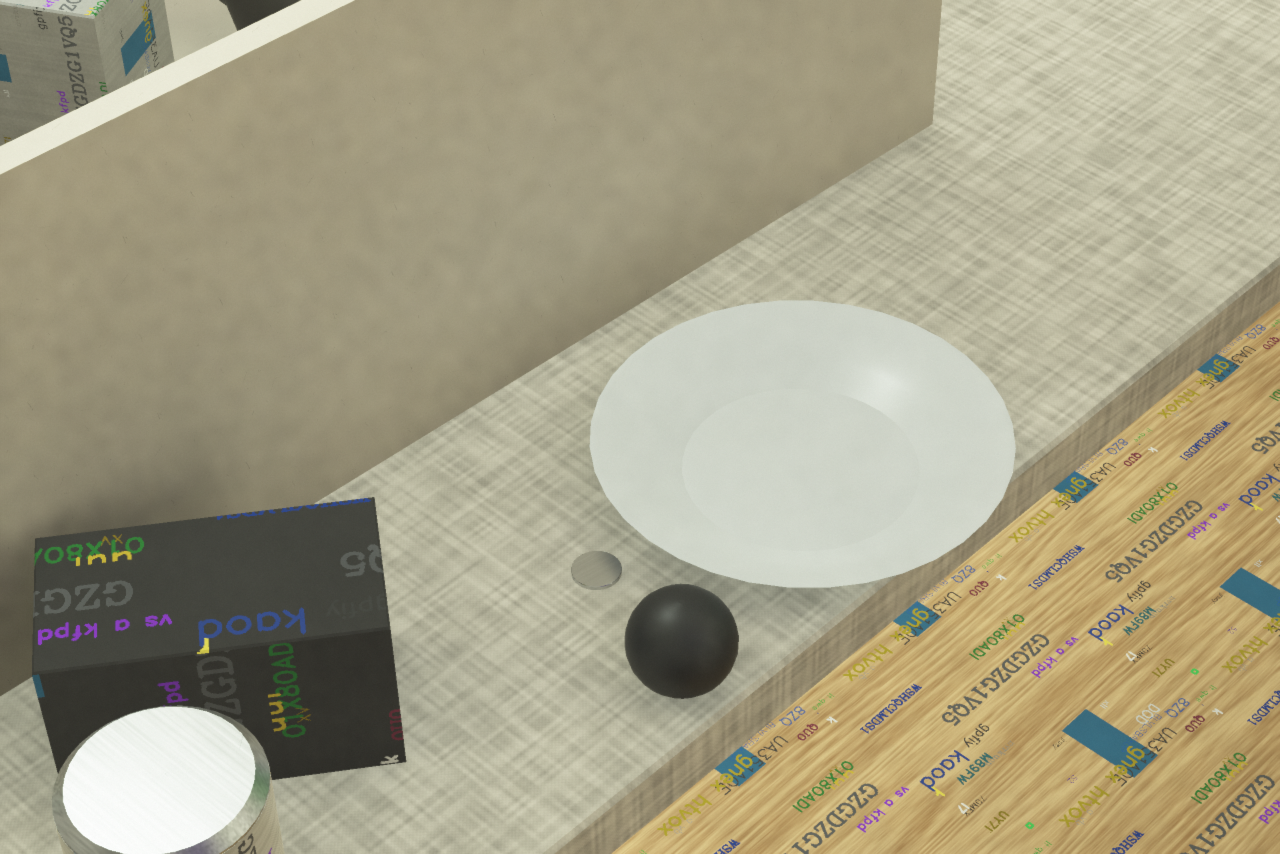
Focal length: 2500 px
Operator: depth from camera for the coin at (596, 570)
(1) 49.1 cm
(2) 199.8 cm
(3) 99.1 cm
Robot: 3
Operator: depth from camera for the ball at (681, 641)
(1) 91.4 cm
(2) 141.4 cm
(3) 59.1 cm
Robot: 1
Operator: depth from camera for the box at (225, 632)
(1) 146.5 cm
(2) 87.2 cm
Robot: 2
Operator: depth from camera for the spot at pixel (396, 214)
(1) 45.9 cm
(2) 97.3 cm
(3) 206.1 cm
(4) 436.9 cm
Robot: 2
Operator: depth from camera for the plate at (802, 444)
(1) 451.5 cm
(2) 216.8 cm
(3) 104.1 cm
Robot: 3
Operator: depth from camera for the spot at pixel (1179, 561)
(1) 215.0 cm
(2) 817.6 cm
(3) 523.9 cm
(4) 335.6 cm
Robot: 1
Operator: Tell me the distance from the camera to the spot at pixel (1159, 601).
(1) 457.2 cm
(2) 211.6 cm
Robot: 2
